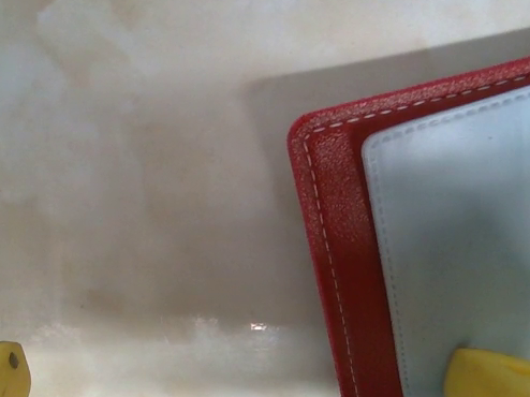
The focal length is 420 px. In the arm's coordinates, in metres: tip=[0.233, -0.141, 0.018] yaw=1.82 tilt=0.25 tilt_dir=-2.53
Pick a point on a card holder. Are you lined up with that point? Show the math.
Card holder: at (341, 190)
Spot straight below the gripper: (240, 345)
Offset right in the image: about 0.021 m
Offset up in the image: about 0.040 m
Image right, in the arm's axes = (cos(yaw), sin(yaw)) = (cos(1.82), sin(1.82)) = (-0.247, 0.969)
Image up, in the arm's axes = (-sin(yaw), cos(yaw)) = (-0.969, -0.247)
Move = offset right * image right + offset up * image up = 0.021 * (-0.247, 0.969) + 0.040 * (-0.969, -0.247) = (-0.044, 0.010) m
Target = tip + move = (0.233, -0.141) + (-0.044, 0.010) = (0.189, -0.131) m
Length of the move = sqrt((-0.044)^2 + 0.010^2) = 0.045 m
Lined up (within 0.02 m)? 0.045 >= 0.02, so no
